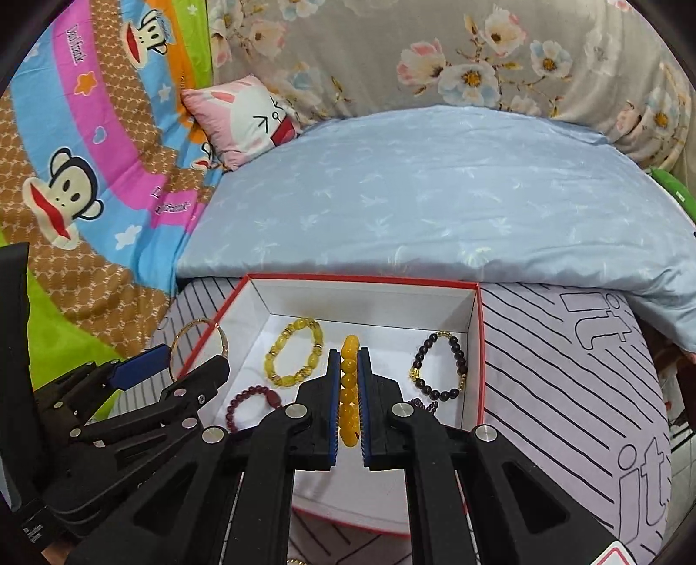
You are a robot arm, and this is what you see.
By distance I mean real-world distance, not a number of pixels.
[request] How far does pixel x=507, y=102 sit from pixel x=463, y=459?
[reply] About 1079 mm.
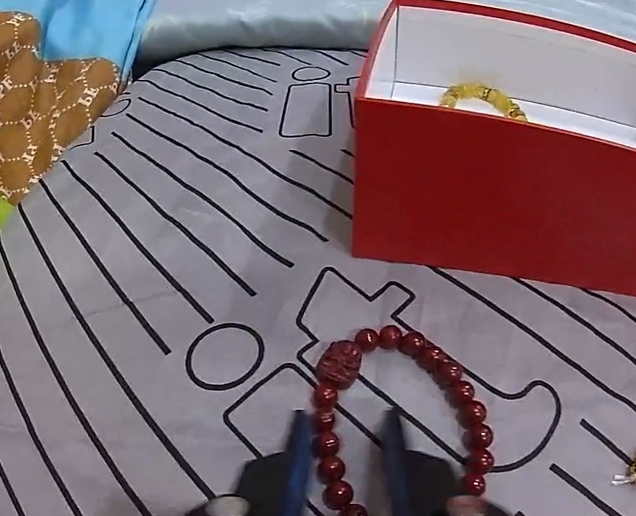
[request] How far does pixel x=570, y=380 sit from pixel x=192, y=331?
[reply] About 131 mm.
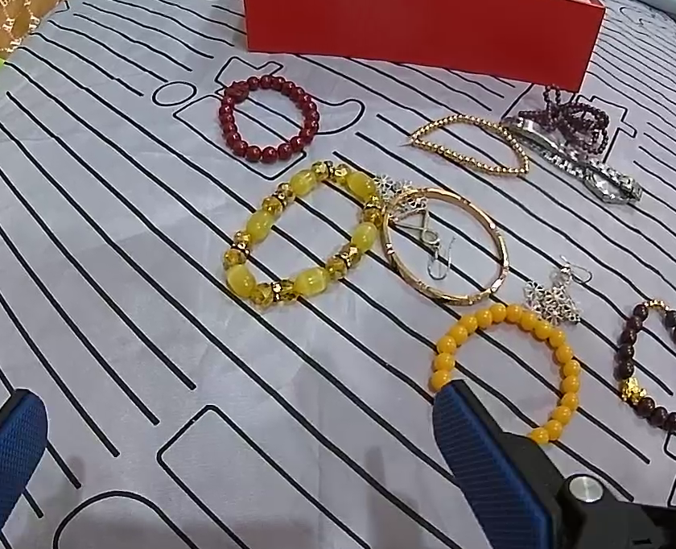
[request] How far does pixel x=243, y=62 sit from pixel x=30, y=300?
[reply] About 195 mm.
